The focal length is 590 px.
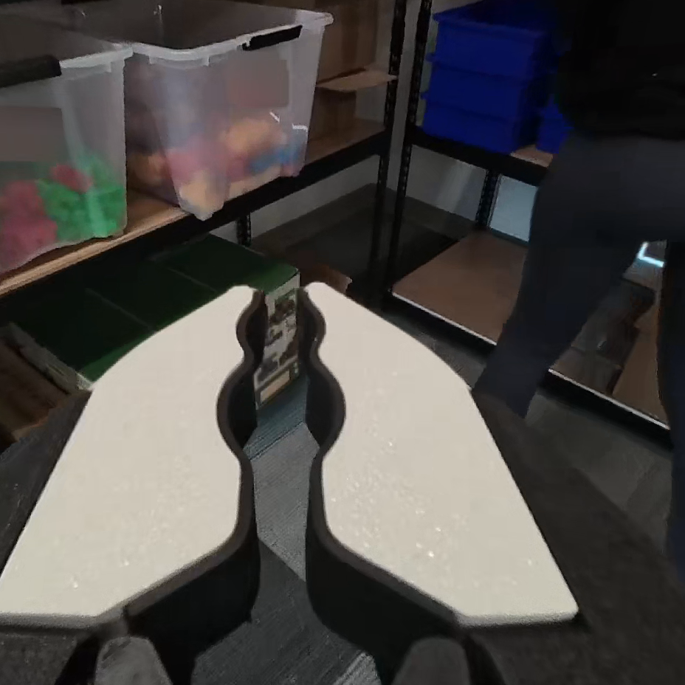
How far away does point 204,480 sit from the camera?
7.8 cm

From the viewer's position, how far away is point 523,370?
4.010 feet

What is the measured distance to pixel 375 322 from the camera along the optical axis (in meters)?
0.114

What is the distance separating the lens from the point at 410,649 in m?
0.067

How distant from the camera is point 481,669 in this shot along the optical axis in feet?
0.206

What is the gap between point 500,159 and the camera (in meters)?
1.558

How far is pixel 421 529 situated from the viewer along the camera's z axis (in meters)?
0.074
